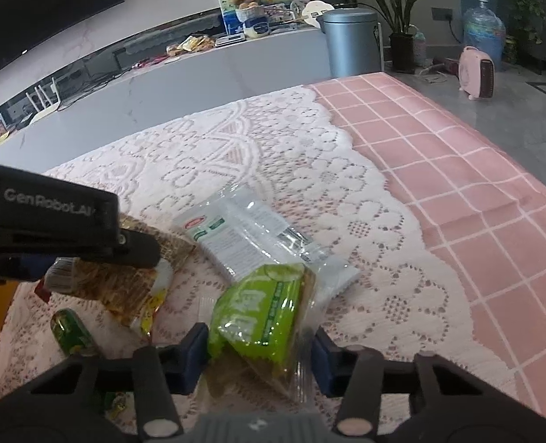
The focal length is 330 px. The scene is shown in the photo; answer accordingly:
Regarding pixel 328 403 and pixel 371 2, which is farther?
pixel 371 2

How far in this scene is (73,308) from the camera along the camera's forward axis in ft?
0.679

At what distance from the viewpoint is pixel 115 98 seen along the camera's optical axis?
140.7 cm

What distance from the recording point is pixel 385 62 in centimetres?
165.1

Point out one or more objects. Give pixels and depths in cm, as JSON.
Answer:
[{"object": "small green packet", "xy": [72, 333], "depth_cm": 16.4}, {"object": "green sandwich pack", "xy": [264, 310], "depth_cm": 11.8}]

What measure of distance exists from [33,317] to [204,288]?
15.4 centimetres

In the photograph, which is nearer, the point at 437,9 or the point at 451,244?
the point at 451,244

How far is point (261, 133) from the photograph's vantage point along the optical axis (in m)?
0.347

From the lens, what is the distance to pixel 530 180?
22.3cm

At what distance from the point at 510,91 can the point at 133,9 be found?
201.6 cm

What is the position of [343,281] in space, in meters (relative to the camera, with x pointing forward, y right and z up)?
(0.177, 0.039, -0.033)

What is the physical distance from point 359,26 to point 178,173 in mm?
1279

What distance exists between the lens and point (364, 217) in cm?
22.3

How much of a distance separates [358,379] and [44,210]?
10.9 cm

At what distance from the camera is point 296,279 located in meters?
0.128

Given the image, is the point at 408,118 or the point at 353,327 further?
the point at 408,118

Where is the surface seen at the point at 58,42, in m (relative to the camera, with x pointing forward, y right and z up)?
(1.316, -1.129, 1.015)

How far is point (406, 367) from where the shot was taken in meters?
0.082
